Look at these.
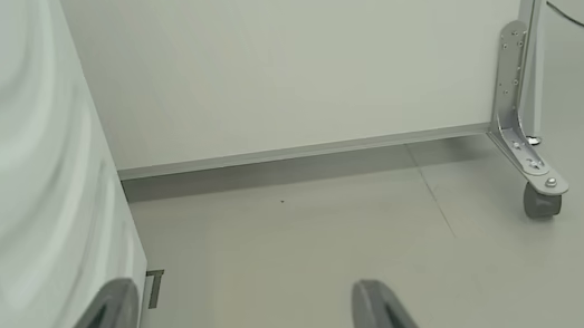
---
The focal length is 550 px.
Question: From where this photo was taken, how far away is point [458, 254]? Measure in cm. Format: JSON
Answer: {"answer_cm": 77.8}

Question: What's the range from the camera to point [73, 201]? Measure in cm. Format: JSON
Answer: {"answer_cm": 52.1}

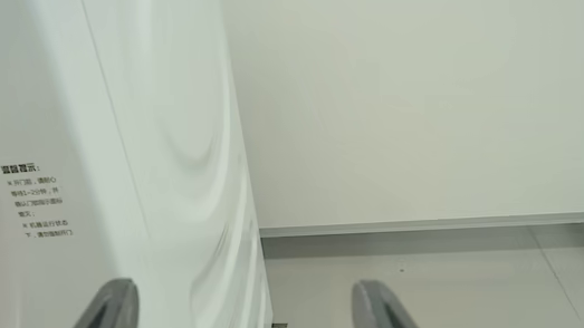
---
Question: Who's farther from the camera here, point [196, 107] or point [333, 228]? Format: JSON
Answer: {"answer": "point [333, 228]"}

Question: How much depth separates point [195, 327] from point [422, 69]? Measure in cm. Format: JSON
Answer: {"answer_cm": 44.2}

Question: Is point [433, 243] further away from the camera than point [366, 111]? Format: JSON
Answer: {"answer": true}

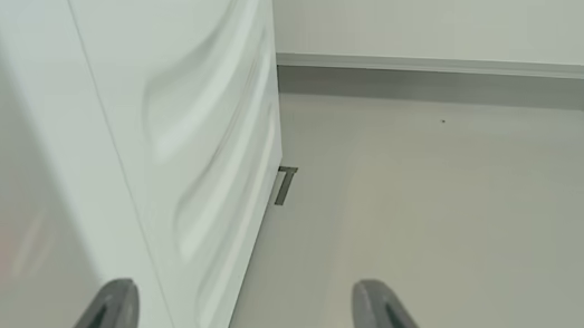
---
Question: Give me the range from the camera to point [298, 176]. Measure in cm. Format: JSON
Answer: {"answer_cm": 78.5}

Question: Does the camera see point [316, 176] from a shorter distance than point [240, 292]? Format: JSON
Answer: {"answer": false}

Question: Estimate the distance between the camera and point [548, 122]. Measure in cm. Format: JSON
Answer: {"answer_cm": 85.9}

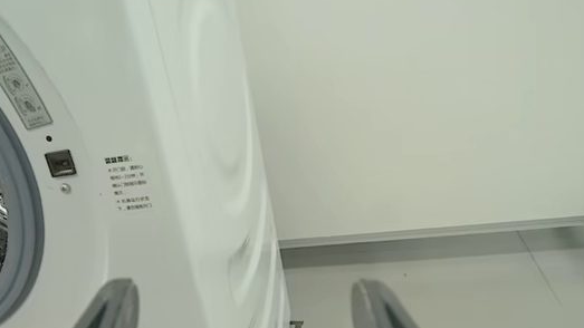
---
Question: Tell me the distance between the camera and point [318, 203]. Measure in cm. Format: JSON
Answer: {"answer_cm": 107.7}

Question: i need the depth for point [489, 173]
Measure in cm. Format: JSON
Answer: {"answer_cm": 103.9}

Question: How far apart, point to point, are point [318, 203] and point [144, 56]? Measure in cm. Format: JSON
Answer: {"answer_cm": 71.4}

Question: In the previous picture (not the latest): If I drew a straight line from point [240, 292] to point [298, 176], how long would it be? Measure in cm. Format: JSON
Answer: {"answer_cm": 22.7}

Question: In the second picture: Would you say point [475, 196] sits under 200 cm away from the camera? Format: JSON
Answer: {"answer": true}

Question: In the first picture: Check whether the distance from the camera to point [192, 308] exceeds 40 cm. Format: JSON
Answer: {"answer": true}

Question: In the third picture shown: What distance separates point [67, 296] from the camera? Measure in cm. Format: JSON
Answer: {"answer_cm": 29.3}

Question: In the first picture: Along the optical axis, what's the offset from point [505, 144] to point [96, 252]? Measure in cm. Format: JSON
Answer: {"answer_cm": -34.5}

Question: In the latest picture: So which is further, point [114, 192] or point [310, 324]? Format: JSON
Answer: {"answer": "point [310, 324]"}

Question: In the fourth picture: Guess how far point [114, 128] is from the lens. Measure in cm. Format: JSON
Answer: {"answer_cm": 40.2}

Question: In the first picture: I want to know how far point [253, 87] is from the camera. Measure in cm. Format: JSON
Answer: {"answer_cm": 85.5}

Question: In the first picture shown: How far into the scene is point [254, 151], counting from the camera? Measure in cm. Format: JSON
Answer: {"answer_cm": 90.7}

